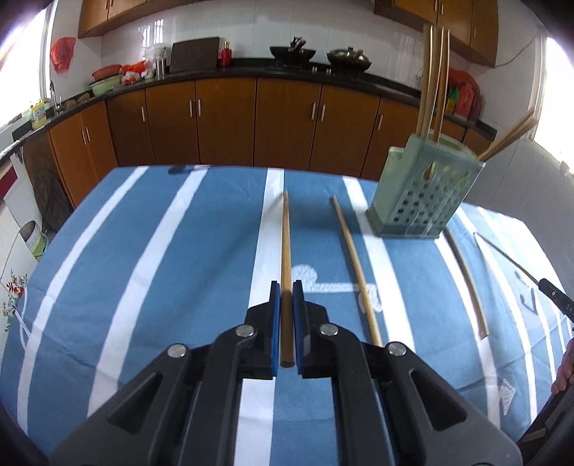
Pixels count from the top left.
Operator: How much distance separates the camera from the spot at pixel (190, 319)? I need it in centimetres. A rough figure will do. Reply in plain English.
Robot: The spot at pixel (190, 319) sits 17 centimetres from the camera.
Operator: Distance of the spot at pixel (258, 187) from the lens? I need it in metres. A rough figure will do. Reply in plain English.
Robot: Seen from the camera, the spot at pixel (258, 187) lies at a depth of 0.32 metres.
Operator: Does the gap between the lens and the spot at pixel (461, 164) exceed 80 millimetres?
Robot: yes
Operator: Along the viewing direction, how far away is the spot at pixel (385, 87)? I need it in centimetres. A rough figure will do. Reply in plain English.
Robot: From the viewpoint of this photo, the spot at pixel (385, 87) is 143 centimetres away.
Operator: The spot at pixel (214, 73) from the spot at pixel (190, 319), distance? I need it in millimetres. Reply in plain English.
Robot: From the spot at pixel (214, 73) to the spot at pixel (190, 319) it is 1333 millimetres.
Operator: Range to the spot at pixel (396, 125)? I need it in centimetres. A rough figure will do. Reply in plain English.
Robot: Looking through the camera, the spot at pixel (396, 125) is about 118 centimetres away.
